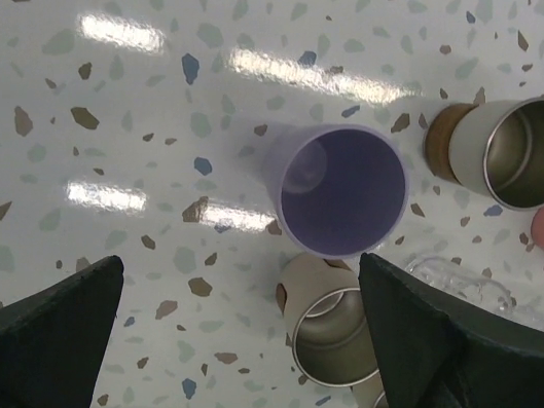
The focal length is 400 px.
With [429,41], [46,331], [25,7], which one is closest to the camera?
[46,331]

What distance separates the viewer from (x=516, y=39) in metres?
0.334

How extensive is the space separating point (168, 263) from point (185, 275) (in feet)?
0.059

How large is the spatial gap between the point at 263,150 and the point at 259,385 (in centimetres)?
21.8

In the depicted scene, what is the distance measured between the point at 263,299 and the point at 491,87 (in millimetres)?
267

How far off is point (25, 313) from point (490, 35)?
1.227 feet

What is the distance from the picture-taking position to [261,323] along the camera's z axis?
1.174 ft

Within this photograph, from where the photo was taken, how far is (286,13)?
11.56 inches

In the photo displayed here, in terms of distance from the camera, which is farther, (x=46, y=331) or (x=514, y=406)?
(x=46, y=331)

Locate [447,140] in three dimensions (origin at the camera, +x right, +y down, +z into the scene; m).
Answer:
(0.135, -0.049, 0.308)

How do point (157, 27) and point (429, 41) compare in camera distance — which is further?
point (429, 41)

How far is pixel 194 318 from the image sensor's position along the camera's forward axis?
1.129 feet

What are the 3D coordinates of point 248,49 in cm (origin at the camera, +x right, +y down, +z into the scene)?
(-1.8, -11.5, 29.5)

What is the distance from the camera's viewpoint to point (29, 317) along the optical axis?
88 mm

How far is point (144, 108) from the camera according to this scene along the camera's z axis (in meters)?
0.292

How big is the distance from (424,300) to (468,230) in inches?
12.29

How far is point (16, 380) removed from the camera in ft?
0.268

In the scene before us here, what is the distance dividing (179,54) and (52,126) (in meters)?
0.105

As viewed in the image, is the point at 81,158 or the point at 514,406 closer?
the point at 514,406

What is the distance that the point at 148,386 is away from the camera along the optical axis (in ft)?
1.159

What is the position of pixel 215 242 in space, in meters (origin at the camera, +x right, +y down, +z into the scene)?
(-0.047, 0.031, 0.330)

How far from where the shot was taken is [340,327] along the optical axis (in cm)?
34.0

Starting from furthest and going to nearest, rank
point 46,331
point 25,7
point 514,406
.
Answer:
point 25,7
point 46,331
point 514,406
